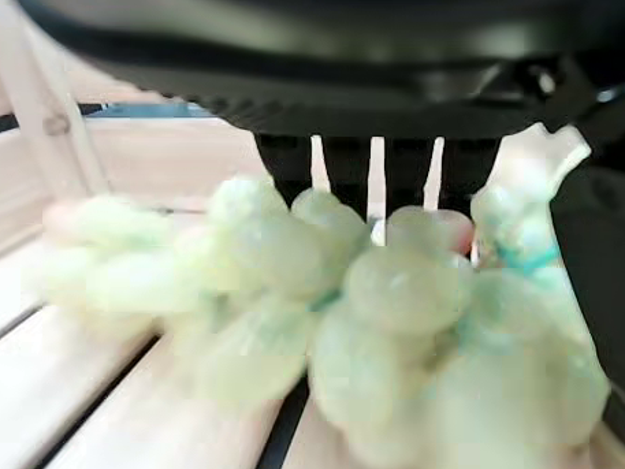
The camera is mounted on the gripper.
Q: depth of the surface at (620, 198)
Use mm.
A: around 57 mm
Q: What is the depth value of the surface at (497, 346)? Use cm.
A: around 9.1 cm
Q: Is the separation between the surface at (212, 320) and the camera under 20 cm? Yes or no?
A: yes
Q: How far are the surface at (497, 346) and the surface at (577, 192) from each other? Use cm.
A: around 4.4 cm
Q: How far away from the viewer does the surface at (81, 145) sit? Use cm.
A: around 33.8 cm
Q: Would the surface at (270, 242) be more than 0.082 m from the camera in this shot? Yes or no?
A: yes
